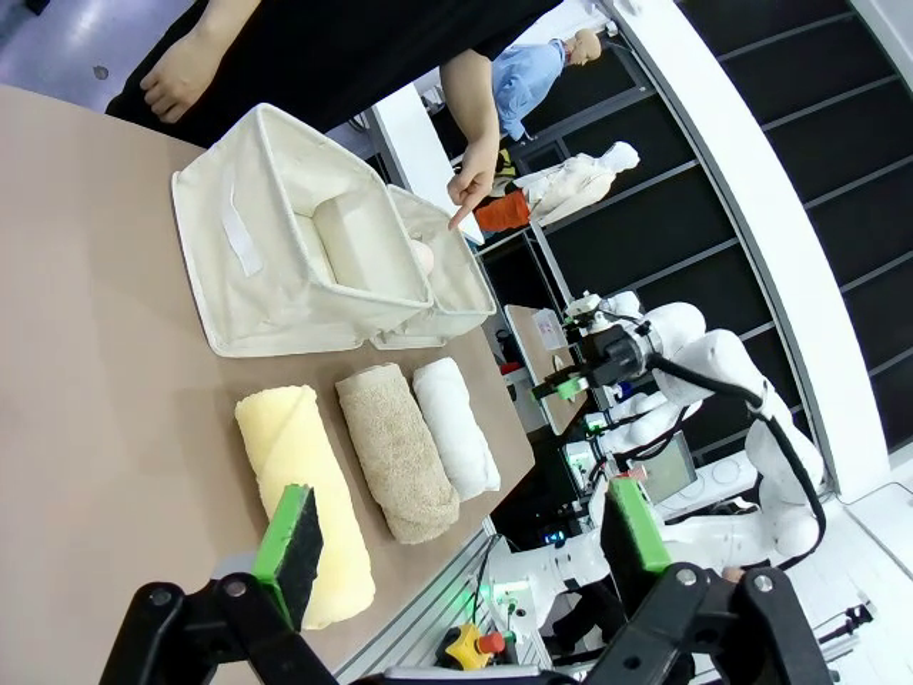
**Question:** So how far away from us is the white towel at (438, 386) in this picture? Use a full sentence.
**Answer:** Seen from the camera, the white towel at (438, 386) lies at a depth of 77.8 cm.

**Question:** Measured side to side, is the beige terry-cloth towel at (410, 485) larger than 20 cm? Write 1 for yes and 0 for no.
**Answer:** 0

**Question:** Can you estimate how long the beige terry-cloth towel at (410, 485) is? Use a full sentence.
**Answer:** From one end to the other, the beige terry-cloth towel at (410, 485) is roughly 20.4 cm.

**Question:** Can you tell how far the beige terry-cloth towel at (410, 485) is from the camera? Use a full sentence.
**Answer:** Relative to the camera, the beige terry-cloth towel at (410, 485) sits at a depth of 55.9 cm.

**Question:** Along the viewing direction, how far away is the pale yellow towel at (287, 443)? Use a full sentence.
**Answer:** The camera depth at the pale yellow towel at (287, 443) is 41.7 cm.

